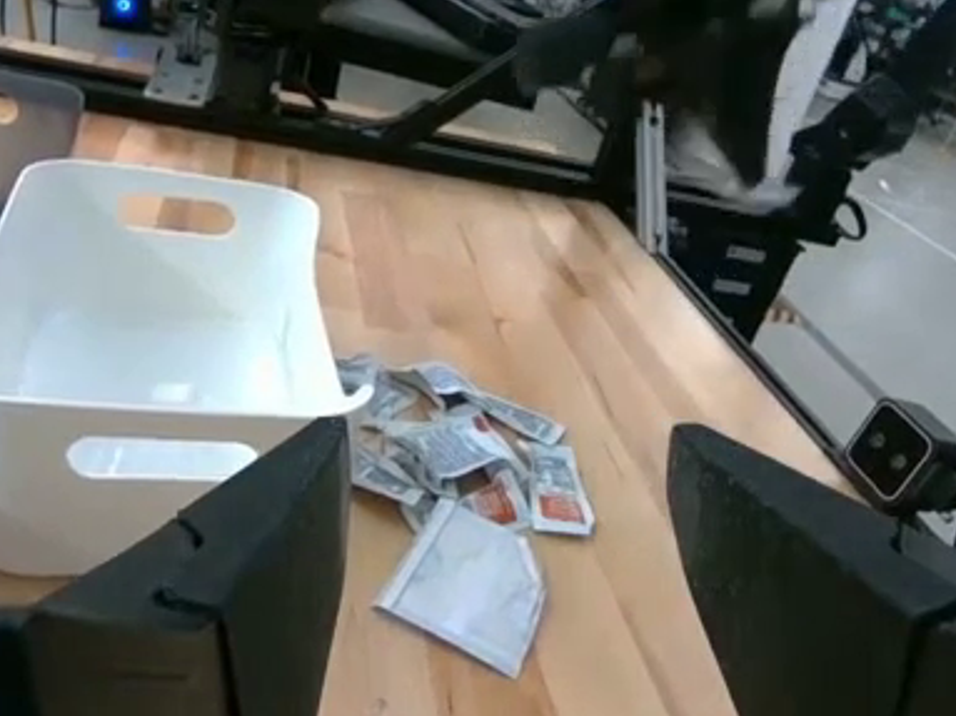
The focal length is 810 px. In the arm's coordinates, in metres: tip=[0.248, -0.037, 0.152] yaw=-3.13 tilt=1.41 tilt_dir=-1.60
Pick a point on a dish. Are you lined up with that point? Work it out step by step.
Dish: pixel (141, 360)
Where the gripper would land if it went straight down: below the image
Error right in the image ≈ -0.118 m
Error up in the image ≈ 0.247 m
Image right, in the arm's axes = (cos(yaw), sin(yaw)) = (cos(-3.13), sin(-3.13)) = (-1.000, -0.012)
Image up, in the arm's axes = (-sin(yaw), cos(yaw)) = (0.012, -1.000)
Move = error right × image right + error up × image up = -0.118 × (-1.000, -0.012) + 0.247 × (0.012, -1.000) = (0.121, -0.246) m
Target = tip + move = (0.248, -0.037) + (0.121, -0.246) = (0.369, -0.283) m
Length of the move = √(0.121² + (-0.246)²) = 0.274 m
Lined up (within 0.02 m)? 0.274 ≥ 0.02, so no
